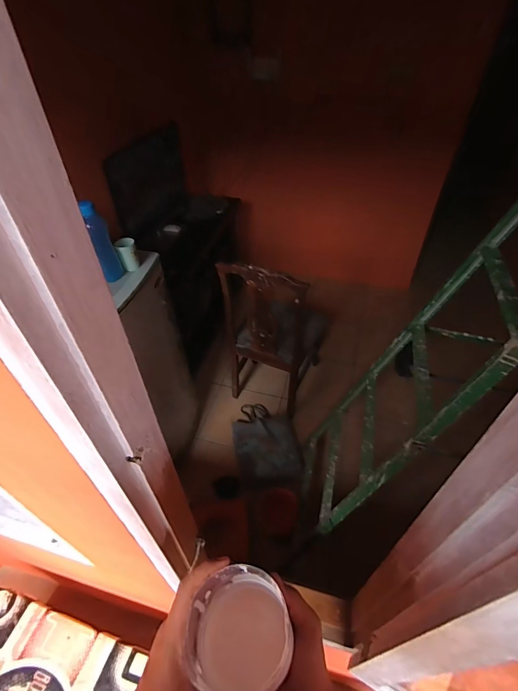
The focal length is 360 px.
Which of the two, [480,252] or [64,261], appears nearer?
[64,261]

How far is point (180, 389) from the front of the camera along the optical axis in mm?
1768

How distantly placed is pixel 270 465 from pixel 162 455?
4.483 ft

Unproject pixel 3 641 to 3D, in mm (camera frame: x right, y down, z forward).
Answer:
(-794, 920, 1109)

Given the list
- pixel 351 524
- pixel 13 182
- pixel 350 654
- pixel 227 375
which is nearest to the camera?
pixel 13 182

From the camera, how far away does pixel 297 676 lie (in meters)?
0.341

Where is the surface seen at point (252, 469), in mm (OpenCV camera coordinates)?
(-35, 631, 1816)

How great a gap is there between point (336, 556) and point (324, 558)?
5.3 centimetres

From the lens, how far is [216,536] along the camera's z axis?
5.791 ft

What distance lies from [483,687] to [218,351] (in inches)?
71.59

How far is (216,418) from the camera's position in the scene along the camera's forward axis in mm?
2126

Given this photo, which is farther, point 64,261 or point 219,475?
point 219,475

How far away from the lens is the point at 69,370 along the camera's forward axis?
0.329m

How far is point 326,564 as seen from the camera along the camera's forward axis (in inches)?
57.54

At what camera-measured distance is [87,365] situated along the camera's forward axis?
1.117 ft

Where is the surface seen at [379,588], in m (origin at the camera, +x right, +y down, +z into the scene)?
(0.219, 0.443, 0.651)

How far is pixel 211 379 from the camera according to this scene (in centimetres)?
224.7

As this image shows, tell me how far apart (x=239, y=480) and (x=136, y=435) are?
4.875 ft

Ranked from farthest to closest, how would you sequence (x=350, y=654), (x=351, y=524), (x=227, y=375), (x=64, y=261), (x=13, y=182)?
(x=227, y=375), (x=351, y=524), (x=350, y=654), (x=64, y=261), (x=13, y=182)

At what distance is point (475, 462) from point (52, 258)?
1.408 feet

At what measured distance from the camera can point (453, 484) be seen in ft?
1.318

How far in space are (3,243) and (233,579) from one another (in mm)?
356

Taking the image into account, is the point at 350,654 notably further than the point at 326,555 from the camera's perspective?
No
